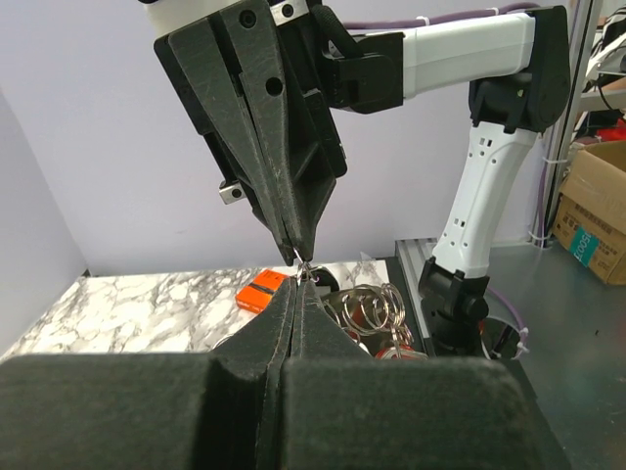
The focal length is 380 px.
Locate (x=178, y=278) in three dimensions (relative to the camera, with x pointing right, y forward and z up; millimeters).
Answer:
(-301, 841, -85)

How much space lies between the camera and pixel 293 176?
177mm

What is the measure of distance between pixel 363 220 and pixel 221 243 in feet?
1.076

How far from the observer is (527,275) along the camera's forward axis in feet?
2.383

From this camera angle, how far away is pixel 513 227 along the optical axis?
2.668 ft

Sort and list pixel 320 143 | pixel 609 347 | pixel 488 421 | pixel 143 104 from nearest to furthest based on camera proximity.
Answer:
pixel 488 421, pixel 320 143, pixel 609 347, pixel 143 104

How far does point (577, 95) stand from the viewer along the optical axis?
0.651m

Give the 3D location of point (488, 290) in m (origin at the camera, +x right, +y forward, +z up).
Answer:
(0.317, 0.699, -0.093)

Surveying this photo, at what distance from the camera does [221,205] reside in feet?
2.736

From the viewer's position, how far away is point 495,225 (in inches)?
19.37

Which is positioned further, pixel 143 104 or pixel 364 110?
pixel 143 104

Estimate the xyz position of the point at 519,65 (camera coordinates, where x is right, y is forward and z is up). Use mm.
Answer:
(212, 394, 181)

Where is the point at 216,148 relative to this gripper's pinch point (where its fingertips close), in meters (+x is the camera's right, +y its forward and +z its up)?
(-0.051, 0.072, 0.071)

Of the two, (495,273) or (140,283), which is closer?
(495,273)

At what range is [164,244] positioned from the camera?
0.892 metres

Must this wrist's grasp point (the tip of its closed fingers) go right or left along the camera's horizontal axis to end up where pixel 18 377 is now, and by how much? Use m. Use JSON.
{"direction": "left", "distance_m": 0.019}

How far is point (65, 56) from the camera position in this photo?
690mm

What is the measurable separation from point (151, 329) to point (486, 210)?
1.969 feet

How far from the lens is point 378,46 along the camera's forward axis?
29.8 centimetres

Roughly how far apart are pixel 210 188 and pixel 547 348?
0.679m

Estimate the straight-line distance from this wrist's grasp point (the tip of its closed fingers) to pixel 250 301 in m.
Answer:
0.587

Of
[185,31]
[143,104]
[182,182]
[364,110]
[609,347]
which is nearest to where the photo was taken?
[185,31]

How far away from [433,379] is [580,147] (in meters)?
0.848

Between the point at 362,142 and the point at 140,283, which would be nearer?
the point at 362,142

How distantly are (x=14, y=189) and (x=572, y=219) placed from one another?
1.082m

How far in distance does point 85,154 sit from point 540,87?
0.811 m

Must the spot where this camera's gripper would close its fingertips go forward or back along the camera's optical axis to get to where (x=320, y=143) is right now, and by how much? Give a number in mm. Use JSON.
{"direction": "forward", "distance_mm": 63}
